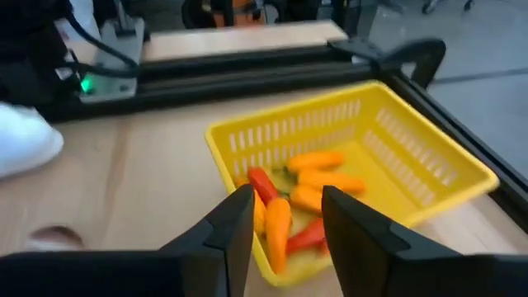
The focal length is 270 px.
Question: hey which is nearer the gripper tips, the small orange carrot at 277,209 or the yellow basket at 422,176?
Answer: small orange carrot

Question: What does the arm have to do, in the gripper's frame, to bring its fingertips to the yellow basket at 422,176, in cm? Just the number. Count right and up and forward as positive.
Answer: [10.8, -3.3, 8.5]

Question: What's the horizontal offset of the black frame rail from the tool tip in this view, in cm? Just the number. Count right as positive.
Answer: -10.1

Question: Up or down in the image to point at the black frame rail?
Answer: up

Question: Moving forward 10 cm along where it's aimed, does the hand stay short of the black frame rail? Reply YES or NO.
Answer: YES

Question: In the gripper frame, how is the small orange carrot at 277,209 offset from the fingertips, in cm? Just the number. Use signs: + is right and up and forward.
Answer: [-0.3, -4.3, 5.7]

